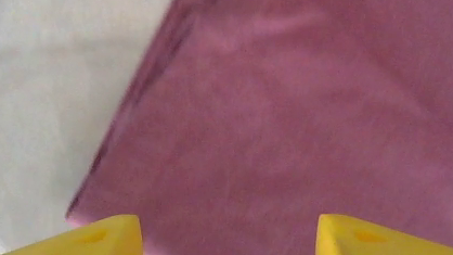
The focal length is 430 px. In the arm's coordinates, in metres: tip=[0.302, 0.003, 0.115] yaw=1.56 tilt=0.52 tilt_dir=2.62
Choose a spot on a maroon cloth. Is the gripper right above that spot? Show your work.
Maroon cloth: at (363, 53)
Where the gripper would land: (168, 157)
Error right in the picture ≈ 0.095 m
Error up in the picture ≈ 0.045 m
Picture right, in the arm's axes = (cos(yaw), sin(yaw)) = (cos(1.56), sin(1.56)) = (0.011, 1.000)
Picture up, in the arm's axes = (-sin(yaw), cos(yaw)) = (-1.000, 0.011)
Move = error right * picture right + error up * picture up = 0.095 * (0.011, 1.000) + 0.045 * (-1.000, 0.011) = (-0.044, 0.095) m
Target = tip + move = (0.302, 0.003) + (-0.044, 0.095) = (0.258, 0.098) m
Length of the move = sqrt((-0.044)^2 + 0.095^2) = 0.105 m
Lined up (within 0.02 m)? 0.105 >= 0.02, so no
